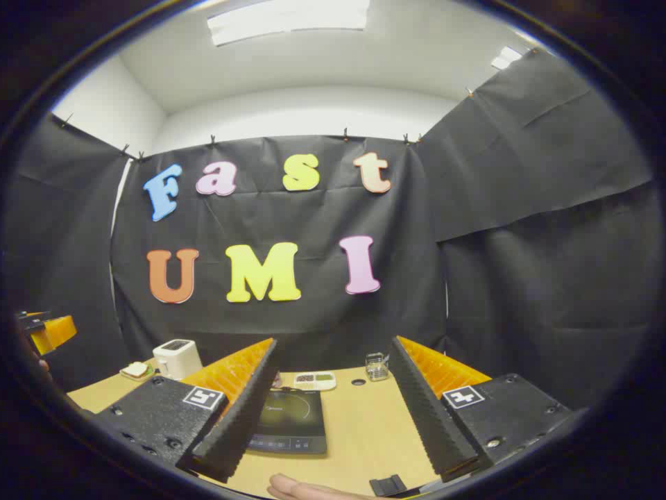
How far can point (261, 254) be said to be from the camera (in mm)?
1067

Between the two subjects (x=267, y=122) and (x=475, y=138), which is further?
(x=267, y=122)

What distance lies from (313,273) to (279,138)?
3.271ft

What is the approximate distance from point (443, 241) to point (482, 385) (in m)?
1.116

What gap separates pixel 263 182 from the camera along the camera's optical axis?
45.81 inches

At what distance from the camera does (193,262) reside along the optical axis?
0.979m

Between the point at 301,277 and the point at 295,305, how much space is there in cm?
15.6

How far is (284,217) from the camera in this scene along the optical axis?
44.56 inches

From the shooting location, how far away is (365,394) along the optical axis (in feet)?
1.967

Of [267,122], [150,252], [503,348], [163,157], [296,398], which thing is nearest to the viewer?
[296,398]

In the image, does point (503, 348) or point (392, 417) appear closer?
point (392, 417)

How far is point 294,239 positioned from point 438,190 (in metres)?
0.828

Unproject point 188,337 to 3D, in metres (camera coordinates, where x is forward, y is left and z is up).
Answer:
(0.880, 0.737, -0.497)

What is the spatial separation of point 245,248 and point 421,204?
0.981m

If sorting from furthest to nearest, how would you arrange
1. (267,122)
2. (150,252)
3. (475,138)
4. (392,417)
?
(267,122) > (150,252) > (475,138) > (392,417)

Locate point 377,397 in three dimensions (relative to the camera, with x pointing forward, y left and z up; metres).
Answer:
(0.569, -0.145, -0.544)

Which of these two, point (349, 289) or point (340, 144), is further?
point (340, 144)

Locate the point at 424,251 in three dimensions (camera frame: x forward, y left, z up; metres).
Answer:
(1.093, -0.473, -0.004)

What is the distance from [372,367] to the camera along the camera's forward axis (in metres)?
0.730

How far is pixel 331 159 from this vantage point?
49.97 inches

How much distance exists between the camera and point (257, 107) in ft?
4.609

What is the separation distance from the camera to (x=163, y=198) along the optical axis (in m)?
1.012

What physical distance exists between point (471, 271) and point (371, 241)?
51.6 centimetres
